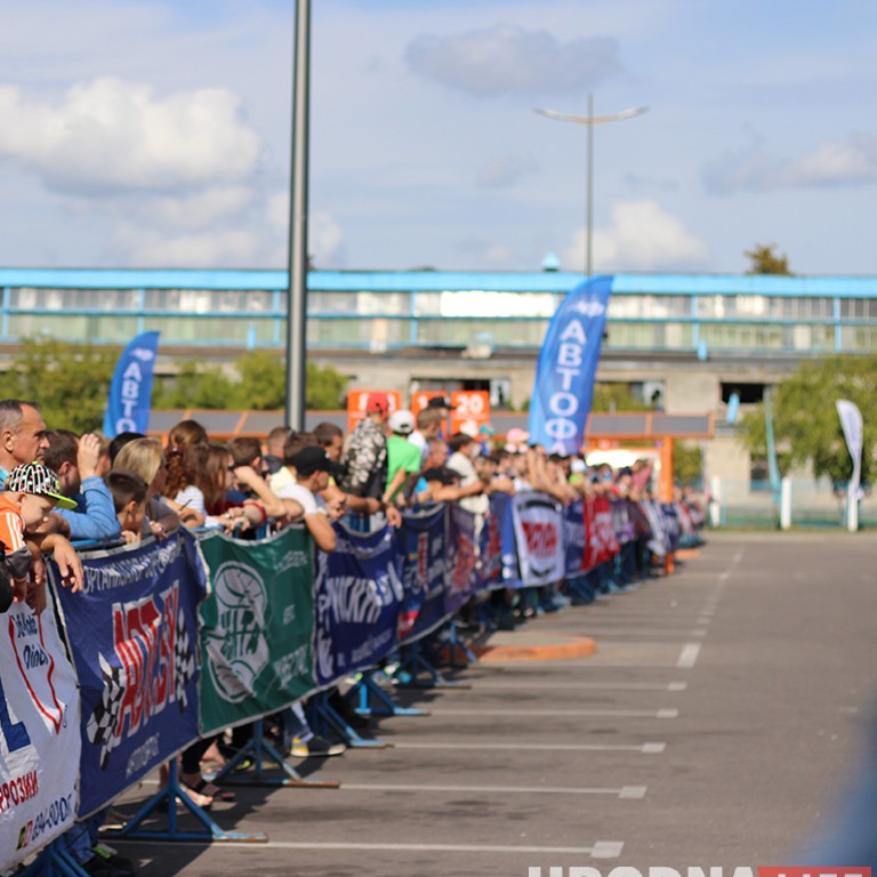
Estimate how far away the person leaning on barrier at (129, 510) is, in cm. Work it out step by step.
Edge pixels: (114, 470), (135, 541)
True size ≈ 38.2 cm
Apparent size = √((135 - 114)² + (541 - 470)²) = 74 px
Focal length ≈ 1800 px
Distance from the camera = focal length × true size / apparent size = 1800 × 38.2 / 74 = 929.2 cm
